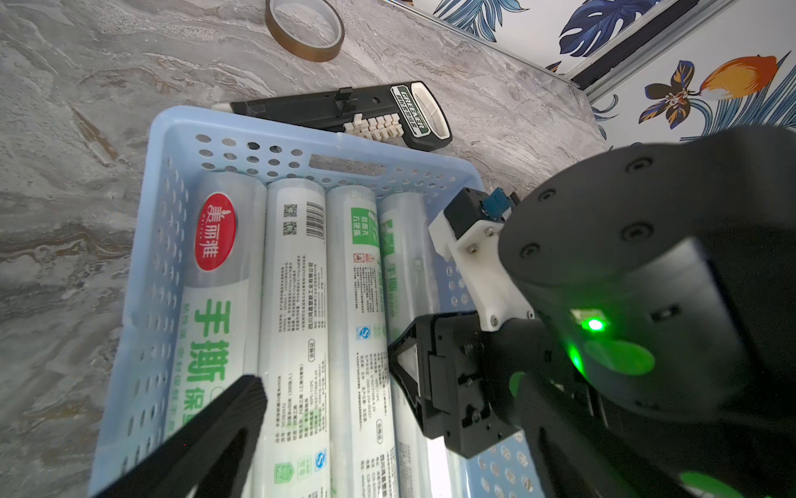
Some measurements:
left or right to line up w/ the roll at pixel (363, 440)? Left, judging by the image.
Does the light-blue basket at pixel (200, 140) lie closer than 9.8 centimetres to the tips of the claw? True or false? false
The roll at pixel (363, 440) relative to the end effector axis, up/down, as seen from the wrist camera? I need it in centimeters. Jog 12 centimetres down.
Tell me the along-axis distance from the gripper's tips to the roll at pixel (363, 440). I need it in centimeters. Roughly 5 centimetres.
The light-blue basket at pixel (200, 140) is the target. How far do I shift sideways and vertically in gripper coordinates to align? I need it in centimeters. Move the gripper 13 centimetres left and 6 centimetres up.
